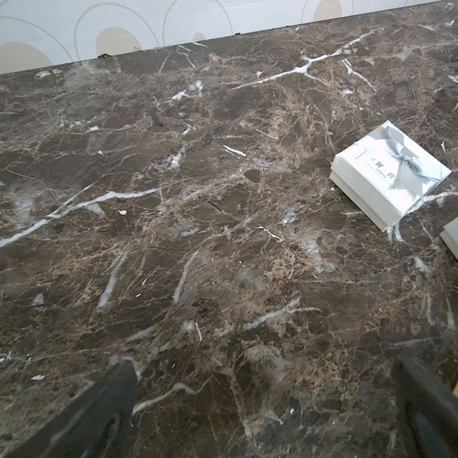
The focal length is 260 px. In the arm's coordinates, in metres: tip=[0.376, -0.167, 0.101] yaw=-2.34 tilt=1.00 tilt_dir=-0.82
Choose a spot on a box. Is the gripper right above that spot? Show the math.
Box: at (385, 172)
Going straight down, the gripper lands at: (253, 379)
Gap right in the picture ≈ 0.107 m
Gap up in the picture ≈ 0.141 m
Picture right, in the arm's axes = (cos(yaw), sin(yaw)) = (cos(-2.34), sin(-2.34)) = (-0.696, -0.718)
Picture up, in the arm's axes = (-sin(yaw), cos(yaw)) = (0.718, -0.696)
Move = gap right × picture right + gap up × picture up = 0.107 × (-0.696, -0.718) + 0.141 × (0.718, -0.696) = (0.027, -0.175) m
Goal = tip + move = (0.376, -0.167) + (0.027, -0.175) = (0.403, -0.342) m
Distance to move = √(0.027² + (-0.175)²) = 0.177 m
Lined up (within 0.02 m)? 0.177 ≥ 0.02, so no
